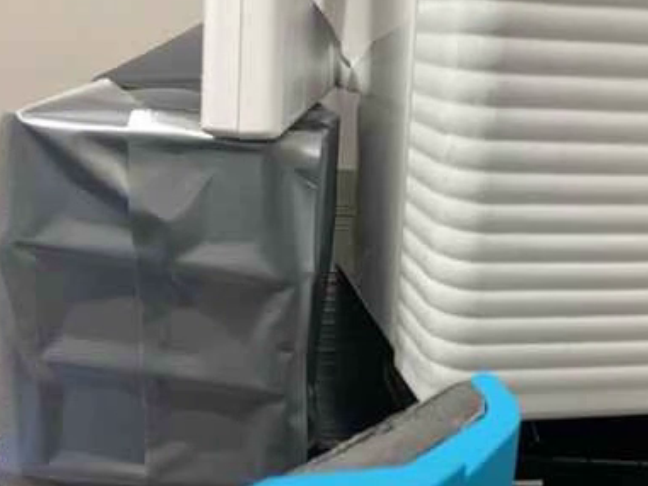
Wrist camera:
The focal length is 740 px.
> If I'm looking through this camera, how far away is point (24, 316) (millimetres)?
219 mm
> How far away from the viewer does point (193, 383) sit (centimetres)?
22.2 cm
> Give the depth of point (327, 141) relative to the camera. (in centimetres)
20.7 cm
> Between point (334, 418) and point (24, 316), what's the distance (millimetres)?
108 mm
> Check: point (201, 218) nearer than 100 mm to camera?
no
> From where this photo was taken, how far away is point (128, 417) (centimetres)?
22.7 cm
